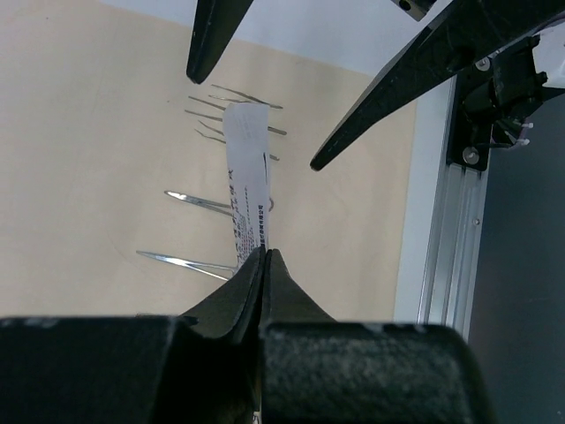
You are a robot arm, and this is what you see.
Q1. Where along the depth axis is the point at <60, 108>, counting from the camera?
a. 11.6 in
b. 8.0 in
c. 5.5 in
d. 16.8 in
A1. d.

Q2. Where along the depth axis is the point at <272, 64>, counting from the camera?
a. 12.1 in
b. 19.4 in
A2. b.

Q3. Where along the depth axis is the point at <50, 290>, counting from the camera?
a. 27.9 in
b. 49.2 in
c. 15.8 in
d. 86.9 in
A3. c.

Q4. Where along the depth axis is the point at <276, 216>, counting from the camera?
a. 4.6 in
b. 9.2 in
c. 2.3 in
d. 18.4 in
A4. d.

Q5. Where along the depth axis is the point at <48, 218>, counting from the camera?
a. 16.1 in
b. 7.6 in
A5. a.

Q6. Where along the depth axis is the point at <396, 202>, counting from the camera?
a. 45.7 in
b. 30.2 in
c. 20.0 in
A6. c.

